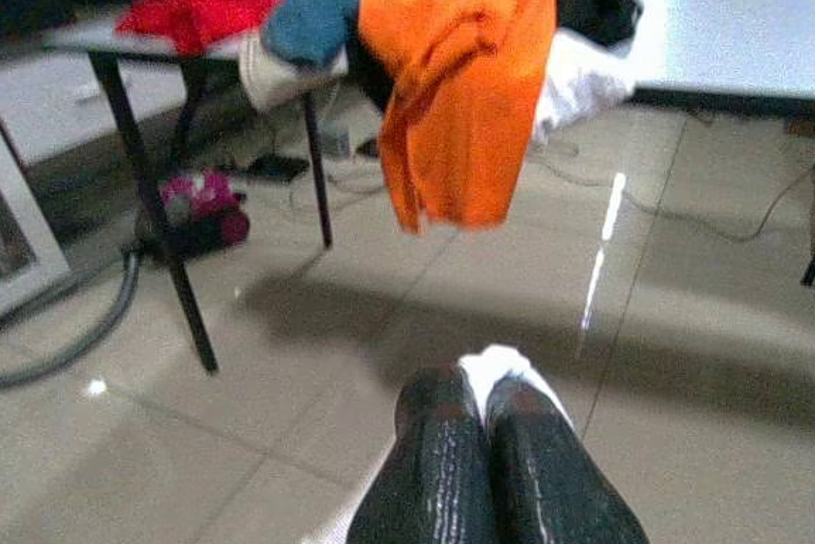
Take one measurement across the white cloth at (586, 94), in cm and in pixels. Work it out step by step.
Physical span ≈ 8.6 cm
Edges: (544, 84), (620, 102)
Apparent span = sqrt((620 - 544)^2 + (102 - 84)^2) = 78 px
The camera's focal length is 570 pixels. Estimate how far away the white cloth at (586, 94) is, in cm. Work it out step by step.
Depth = focal length * physical span / apparent span = 570 * 8.6 / 78 = 62.8 cm
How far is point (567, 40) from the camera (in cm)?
63.6
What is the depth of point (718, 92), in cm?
60.3
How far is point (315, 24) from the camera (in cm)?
68.5
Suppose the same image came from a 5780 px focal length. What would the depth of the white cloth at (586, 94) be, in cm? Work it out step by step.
Depth = focal length * physical span / apparent span = 5780 * 8.6 / 78 = 637.3 cm
